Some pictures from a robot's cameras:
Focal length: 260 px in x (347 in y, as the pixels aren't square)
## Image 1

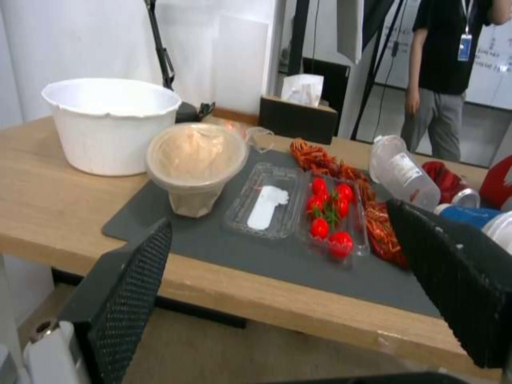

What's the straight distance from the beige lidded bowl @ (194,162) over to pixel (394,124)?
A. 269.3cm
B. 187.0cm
A.
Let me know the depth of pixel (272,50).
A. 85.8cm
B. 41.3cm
A.
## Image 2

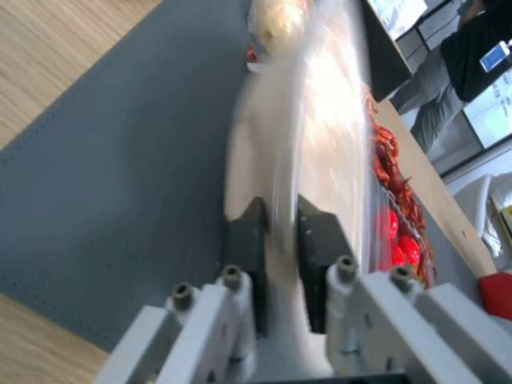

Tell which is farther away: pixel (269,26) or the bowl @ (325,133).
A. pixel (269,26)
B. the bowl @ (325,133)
A.
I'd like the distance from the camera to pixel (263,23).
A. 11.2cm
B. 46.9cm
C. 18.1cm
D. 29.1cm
D.
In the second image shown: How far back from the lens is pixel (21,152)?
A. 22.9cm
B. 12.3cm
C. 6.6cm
B.
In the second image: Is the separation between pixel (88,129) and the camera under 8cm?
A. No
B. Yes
A.
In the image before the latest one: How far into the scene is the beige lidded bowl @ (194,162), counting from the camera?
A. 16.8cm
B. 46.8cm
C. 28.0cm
B.
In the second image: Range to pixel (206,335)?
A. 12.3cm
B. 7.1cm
B.
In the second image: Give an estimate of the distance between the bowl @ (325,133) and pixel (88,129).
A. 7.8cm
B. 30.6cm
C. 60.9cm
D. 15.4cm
D.
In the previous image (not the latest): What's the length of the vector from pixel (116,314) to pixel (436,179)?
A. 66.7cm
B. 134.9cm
A.
